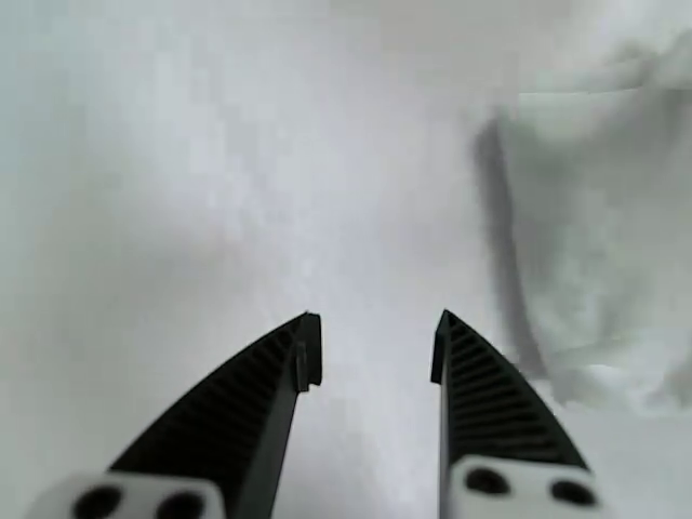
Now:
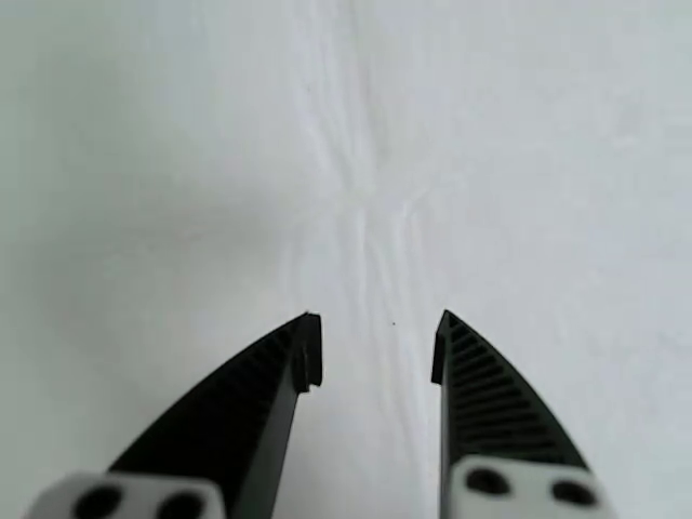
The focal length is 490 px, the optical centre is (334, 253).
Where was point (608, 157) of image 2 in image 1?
[469, 181]
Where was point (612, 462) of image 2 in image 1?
hidden
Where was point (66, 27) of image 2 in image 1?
[24, 155]
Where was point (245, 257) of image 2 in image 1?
[200, 314]
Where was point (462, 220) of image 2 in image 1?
[366, 251]
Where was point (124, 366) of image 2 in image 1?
[119, 423]
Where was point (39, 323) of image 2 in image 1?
[44, 399]
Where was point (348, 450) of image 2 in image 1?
[317, 463]
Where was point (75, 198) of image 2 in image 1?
[54, 290]
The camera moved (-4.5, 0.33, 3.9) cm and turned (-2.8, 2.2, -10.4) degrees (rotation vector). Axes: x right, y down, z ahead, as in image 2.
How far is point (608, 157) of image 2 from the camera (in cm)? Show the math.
Match in image 1: (469, 181)
Lens distortion: small
With the camera's turn undone = (469, 181) rotated by (2.8, -2.2, 10.4) degrees = (463, 181)
Disparity in x = 463 − 608 = -145 px
Pixels from centre = 463 − 334 = 129 px
Depth = (focal length × move right − pixels from centre × move ahead) / disparity = (490 × (-4.5) − 129 × 3.9) / (-145) = (-2205 − 503.1) / (-145) = -2708.1 / (-145) = 18.7 cm
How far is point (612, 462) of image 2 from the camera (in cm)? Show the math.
Match in image 1: hidden, so can't triangulate
Depth ≈ 20.9 cm
